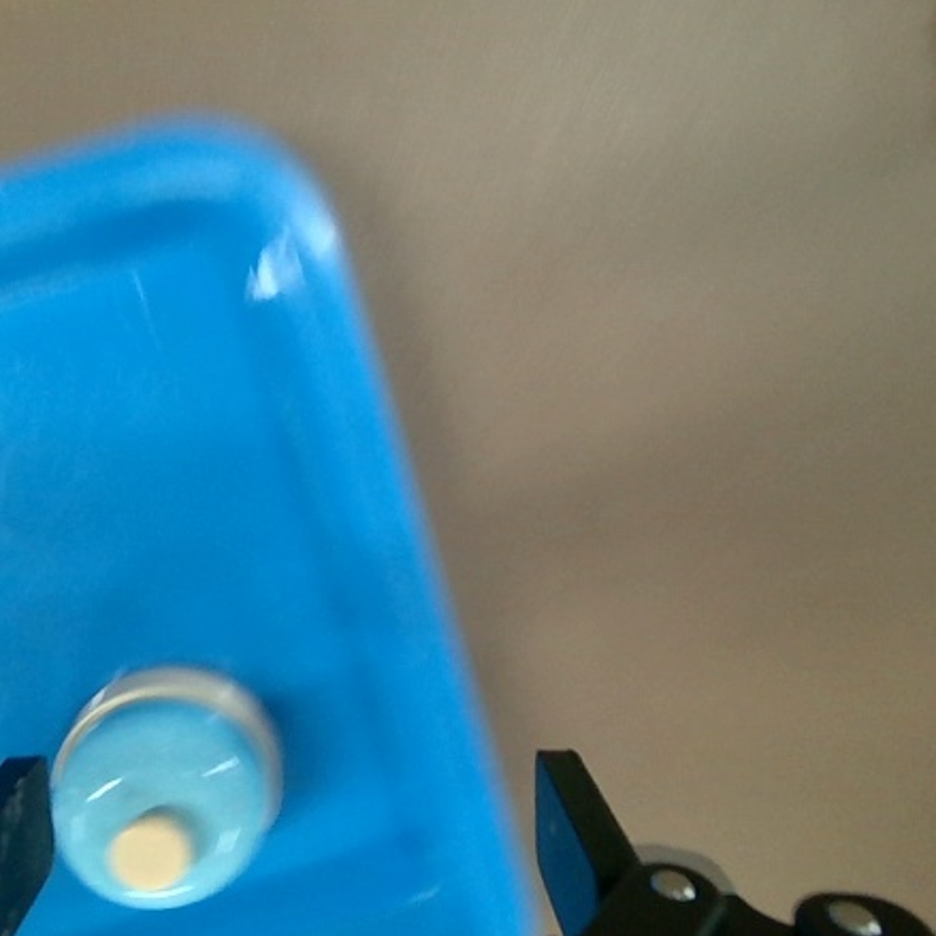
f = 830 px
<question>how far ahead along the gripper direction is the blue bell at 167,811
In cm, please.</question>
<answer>4.6 cm</answer>
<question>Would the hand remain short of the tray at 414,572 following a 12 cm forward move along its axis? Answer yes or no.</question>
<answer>No</answer>
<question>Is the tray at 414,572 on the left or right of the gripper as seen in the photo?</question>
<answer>Right</answer>
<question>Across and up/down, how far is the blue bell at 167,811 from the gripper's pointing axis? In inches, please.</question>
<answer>Left by 1.4 in / down by 1.4 in</answer>
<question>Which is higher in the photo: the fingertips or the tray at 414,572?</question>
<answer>The tray at 414,572</answer>
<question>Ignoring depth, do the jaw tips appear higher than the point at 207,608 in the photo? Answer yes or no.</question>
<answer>No</answer>
